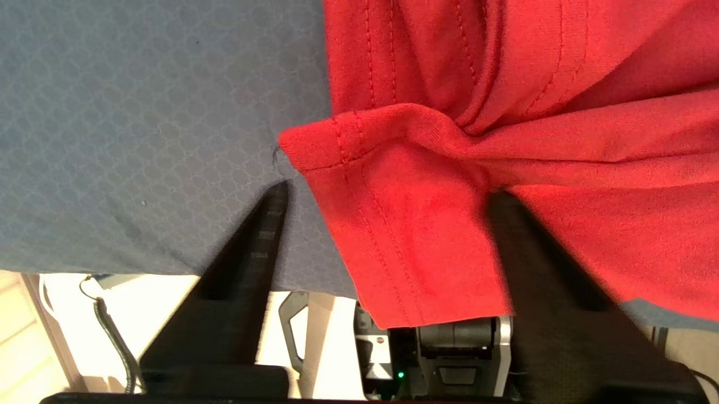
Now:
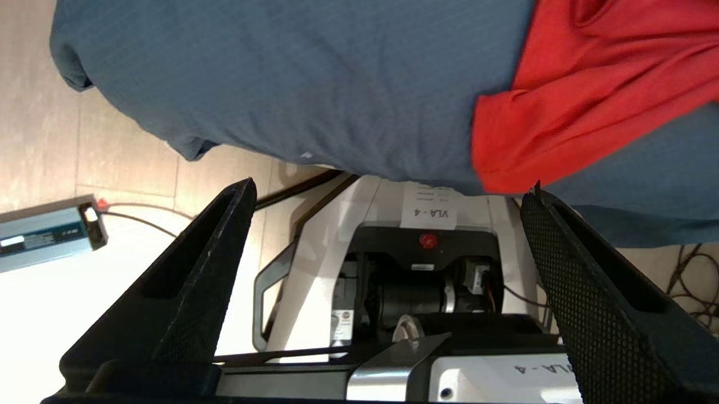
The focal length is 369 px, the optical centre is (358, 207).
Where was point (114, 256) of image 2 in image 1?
hidden
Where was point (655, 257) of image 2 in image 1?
out of view
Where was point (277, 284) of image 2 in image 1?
[302, 311]
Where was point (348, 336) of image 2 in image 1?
[386, 359]
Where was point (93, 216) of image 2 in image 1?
hidden
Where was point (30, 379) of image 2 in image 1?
hidden
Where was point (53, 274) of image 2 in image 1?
[153, 283]
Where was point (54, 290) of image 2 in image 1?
[157, 295]
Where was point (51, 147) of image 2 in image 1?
hidden
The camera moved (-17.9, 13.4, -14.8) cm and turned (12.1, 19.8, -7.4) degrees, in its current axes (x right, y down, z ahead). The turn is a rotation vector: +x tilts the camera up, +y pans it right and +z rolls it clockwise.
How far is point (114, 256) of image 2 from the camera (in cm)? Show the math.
In image 1: hidden, so can't triangulate
Depth ≈ 82.5 cm
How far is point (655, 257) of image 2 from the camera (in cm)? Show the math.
In image 1: out of view, so can't triangulate
Depth ≈ 89.5 cm
